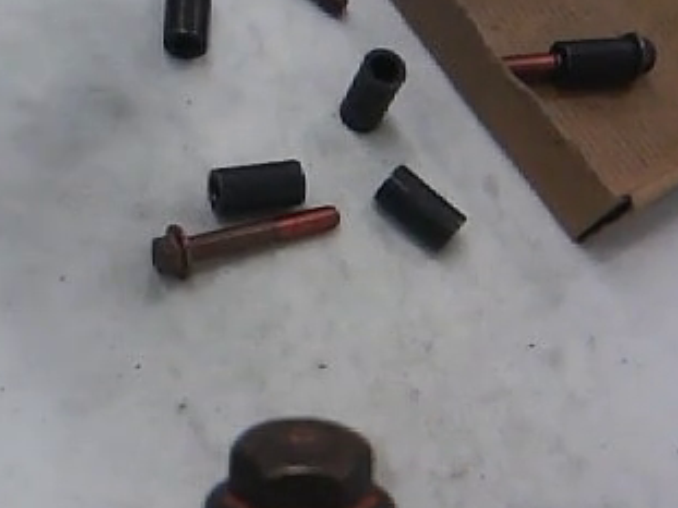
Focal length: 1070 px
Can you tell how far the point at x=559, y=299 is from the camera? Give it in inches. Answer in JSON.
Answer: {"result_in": 16.8}
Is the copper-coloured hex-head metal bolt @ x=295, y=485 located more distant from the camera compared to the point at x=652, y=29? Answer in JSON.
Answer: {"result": false}
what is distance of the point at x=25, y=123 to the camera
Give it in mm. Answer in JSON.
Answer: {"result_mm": 398}
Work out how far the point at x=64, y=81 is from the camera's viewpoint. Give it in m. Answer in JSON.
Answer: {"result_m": 0.409}
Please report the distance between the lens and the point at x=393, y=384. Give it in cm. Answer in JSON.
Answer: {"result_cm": 39.3}
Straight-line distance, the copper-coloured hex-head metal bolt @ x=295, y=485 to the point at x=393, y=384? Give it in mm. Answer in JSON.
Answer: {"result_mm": 290}
